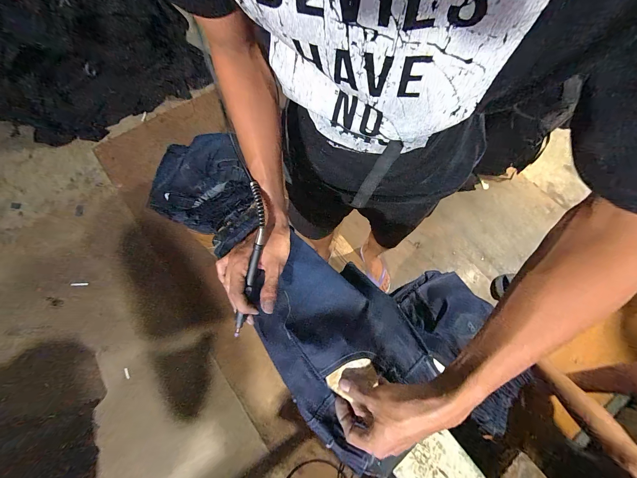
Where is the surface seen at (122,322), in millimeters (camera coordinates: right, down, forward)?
(-1063, 450, 1493)

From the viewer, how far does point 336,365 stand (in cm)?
39.6

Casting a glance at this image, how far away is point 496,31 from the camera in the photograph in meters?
0.20

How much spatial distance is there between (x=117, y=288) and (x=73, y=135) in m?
0.96

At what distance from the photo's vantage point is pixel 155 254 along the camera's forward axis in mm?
1581

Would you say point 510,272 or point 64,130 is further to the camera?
point 64,130

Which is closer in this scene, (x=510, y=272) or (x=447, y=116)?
(x=447, y=116)

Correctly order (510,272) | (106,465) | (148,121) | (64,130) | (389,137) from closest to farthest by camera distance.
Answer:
(389,137) < (106,465) < (510,272) < (64,130) < (148,121)

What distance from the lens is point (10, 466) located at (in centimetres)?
99.7

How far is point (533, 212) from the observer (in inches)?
61.36

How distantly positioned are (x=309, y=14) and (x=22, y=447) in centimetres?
166.2

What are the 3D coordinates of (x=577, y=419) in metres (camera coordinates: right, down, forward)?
(0.951, 0.663, 1.012)

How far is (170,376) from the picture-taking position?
48.19 inches

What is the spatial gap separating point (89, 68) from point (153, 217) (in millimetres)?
829

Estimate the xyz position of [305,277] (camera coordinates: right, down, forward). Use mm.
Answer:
(-22, 64, 460)

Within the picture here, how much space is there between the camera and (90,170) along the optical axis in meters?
1.60

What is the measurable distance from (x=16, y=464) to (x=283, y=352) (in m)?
1.40

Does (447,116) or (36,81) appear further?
(36,81)

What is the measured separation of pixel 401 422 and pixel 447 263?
1.31m

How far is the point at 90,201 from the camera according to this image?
4.970 ft

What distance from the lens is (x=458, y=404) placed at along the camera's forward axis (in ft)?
0.86

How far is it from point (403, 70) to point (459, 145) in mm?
240

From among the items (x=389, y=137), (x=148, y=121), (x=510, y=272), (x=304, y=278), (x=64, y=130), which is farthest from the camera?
(x=148, y=121)
